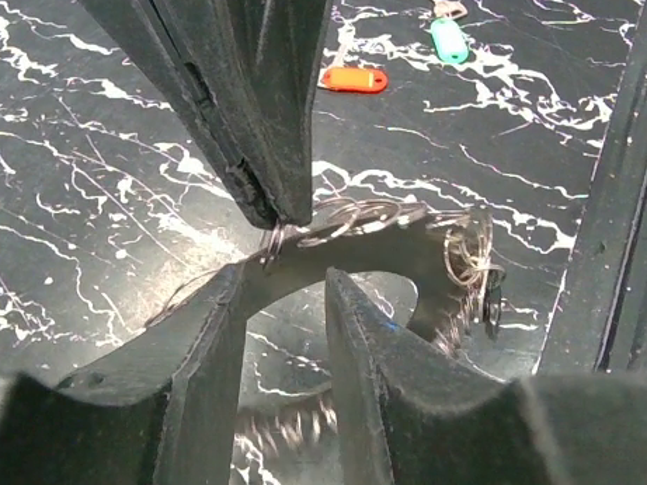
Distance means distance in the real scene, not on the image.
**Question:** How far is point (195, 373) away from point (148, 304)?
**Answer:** 26.9 cm

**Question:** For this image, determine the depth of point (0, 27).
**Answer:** 47.9 cm

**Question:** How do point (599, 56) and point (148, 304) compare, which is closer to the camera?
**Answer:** point (148, 304)

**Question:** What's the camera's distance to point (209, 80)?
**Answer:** 10.7 cm

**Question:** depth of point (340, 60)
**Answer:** 43.3 cm

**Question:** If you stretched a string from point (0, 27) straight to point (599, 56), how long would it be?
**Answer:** 51.7 cm

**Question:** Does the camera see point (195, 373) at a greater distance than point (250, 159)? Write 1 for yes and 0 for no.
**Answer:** 0

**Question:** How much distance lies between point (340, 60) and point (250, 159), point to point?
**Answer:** 34.1 cm

